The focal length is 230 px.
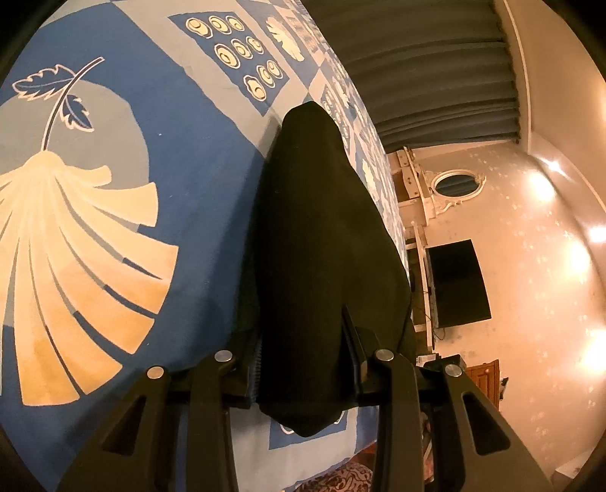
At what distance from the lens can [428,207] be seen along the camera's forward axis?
91.31 inches

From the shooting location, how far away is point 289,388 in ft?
0.256

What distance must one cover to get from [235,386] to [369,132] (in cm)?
115.8

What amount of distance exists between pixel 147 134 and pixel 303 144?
10.6 cm

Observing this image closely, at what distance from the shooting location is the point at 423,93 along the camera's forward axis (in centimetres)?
208.0

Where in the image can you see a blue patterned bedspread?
(159, 159)

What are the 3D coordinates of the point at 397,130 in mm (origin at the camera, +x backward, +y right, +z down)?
(-2615, 1268, -1651)

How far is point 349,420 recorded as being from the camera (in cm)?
21.8

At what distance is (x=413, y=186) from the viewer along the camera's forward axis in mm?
2275

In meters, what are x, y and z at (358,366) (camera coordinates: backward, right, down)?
(-0.073, 0.020, 0.040)

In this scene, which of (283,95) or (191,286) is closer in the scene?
(191,286)

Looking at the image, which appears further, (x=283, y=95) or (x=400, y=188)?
(x=400, y=188)

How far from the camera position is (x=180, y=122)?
4.16 inches

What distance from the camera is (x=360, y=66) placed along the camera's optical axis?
1.973m

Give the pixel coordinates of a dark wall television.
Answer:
(458,284)

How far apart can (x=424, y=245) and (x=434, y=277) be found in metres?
0.476

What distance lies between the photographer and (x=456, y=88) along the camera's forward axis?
1.855 metres

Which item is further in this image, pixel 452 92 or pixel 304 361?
pixel 452 92

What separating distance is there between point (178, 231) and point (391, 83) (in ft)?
9.987
